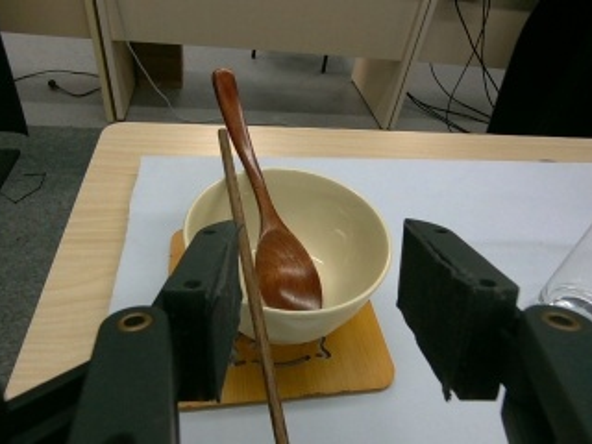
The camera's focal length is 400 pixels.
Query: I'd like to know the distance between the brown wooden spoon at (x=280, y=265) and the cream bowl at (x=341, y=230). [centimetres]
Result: 5.7 centimetres.
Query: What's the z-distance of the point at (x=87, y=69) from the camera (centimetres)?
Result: 195.0 centimetres.
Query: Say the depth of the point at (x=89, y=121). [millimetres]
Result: 1612 millimetres.
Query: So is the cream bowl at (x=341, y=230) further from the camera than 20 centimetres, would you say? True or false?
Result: True.
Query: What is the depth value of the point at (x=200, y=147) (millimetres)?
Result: 445 millimetres.
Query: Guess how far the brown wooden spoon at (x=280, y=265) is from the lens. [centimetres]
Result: 24.7 centimetres.
